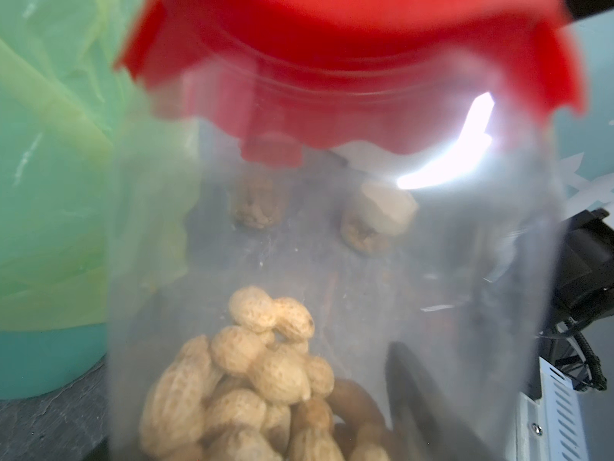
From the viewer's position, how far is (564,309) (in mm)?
314

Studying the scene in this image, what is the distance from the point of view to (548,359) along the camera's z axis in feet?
1.161

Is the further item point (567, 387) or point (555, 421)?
point (567, 387)

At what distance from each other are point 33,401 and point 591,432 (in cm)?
51.9

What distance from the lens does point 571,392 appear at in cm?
33.1

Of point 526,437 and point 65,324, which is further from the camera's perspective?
point 526,437

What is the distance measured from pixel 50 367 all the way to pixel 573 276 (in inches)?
18.33

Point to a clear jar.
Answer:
[314,259]

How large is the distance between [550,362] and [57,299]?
0.497 m

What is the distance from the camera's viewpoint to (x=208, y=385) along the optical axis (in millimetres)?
62

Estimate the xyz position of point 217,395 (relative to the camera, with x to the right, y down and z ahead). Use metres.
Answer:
(-0.025, 0.043, 0.071)

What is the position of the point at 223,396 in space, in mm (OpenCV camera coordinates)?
(-23, 43, 71)

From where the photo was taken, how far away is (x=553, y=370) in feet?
1.129

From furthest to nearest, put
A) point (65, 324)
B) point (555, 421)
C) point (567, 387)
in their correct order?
point (567, 387) → point (555, 421) → point (65, 324)

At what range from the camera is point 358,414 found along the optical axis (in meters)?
0.073

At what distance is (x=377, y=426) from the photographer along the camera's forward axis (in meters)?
0.064

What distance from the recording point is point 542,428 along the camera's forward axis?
11.33 inches
